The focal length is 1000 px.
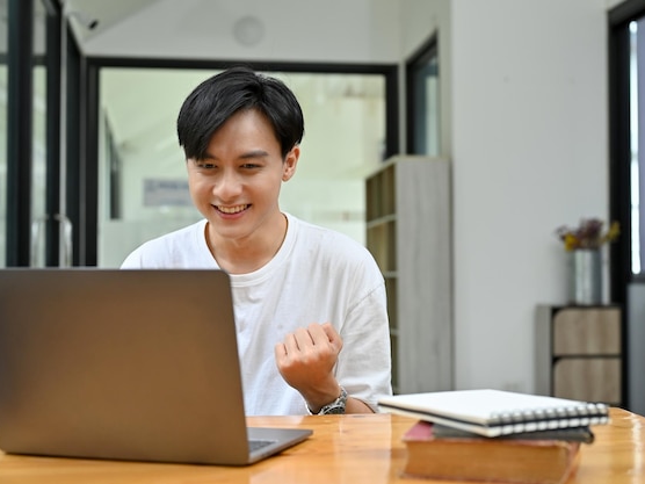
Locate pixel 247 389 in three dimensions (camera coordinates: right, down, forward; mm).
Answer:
(-130, 255, 1730)

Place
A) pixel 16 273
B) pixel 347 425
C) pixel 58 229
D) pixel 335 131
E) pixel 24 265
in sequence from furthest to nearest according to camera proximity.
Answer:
1. pixel 335 131
2. pixel 58 229
3. pixel 24 265
4. pixel 347 425
5. pixel 16 273

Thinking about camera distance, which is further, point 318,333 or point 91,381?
point 318,333

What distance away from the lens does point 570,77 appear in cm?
530

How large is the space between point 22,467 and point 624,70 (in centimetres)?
473

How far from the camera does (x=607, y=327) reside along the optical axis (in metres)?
4.94

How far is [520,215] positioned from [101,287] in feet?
14.4

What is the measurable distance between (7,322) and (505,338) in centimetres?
436

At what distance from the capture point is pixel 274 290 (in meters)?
1.74

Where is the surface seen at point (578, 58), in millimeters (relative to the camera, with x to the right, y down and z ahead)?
(1367, -979, 5312)

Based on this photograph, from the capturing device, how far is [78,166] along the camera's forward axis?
626cm

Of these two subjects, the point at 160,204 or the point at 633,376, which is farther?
the point at 160,204

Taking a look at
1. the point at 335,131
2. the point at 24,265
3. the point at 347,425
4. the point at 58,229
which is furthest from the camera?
the point at 335,131

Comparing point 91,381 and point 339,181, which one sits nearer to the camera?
point 91,381

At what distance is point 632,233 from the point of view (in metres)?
5.12

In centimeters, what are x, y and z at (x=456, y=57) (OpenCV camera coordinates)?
(71, -98, 528)

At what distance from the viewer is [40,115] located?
484 cm

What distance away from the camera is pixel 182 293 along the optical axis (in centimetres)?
100

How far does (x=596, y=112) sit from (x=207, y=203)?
403cm

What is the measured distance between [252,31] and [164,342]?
5490 mm

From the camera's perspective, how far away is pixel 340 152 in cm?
645

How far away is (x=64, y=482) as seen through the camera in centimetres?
101

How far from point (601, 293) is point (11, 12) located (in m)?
3.08
